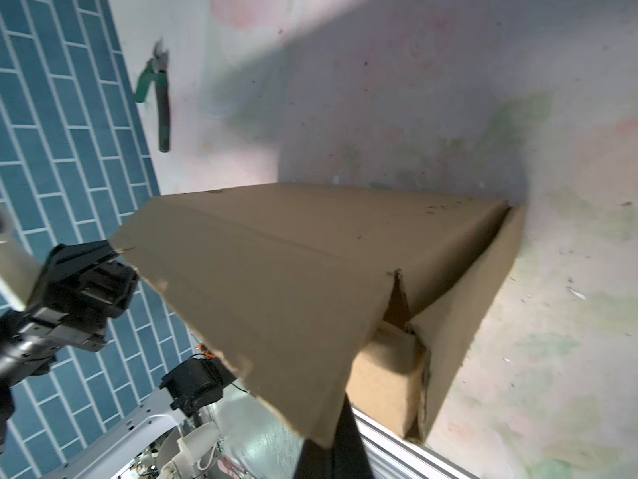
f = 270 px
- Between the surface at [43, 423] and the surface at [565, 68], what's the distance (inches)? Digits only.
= 40.0
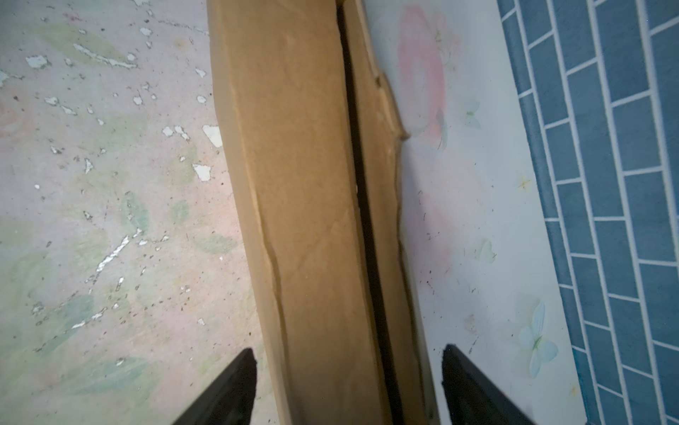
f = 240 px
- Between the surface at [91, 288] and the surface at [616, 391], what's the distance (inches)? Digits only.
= 30.7
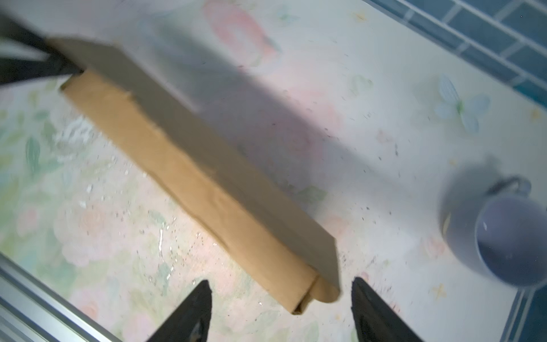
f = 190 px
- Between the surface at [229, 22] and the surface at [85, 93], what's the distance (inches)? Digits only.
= 12.0
